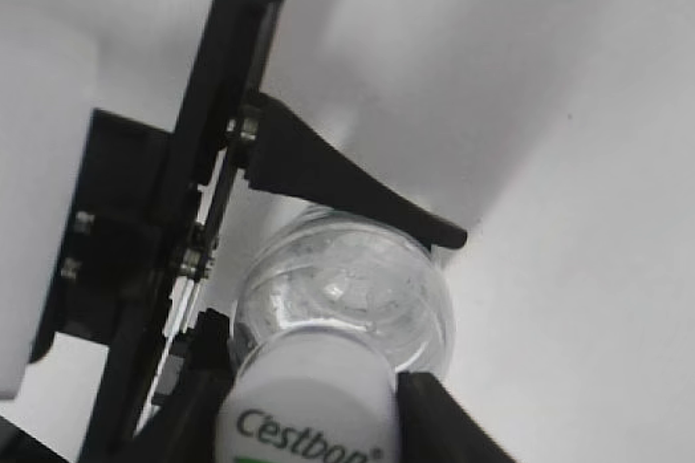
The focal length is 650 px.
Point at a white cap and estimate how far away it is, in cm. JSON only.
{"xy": [308, 415], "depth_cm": 10.4}
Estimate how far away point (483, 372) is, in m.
0.28
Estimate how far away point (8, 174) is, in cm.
10.3
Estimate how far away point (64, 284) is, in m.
0.16
